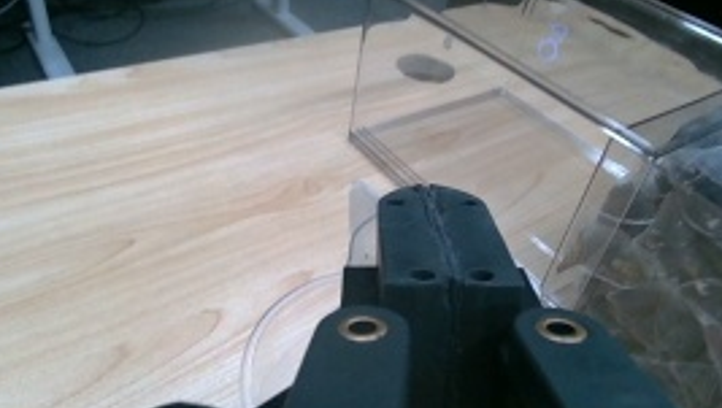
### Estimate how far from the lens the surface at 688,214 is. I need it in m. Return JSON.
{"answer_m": 0.228}

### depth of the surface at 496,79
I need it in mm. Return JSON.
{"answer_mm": 271}

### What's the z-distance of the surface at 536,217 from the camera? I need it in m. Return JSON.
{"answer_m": 0.278}

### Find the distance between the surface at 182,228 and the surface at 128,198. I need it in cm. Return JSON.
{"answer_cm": 3.9}

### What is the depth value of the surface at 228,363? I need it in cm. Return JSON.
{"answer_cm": 25.3}

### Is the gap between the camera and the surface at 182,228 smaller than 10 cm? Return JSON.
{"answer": false}

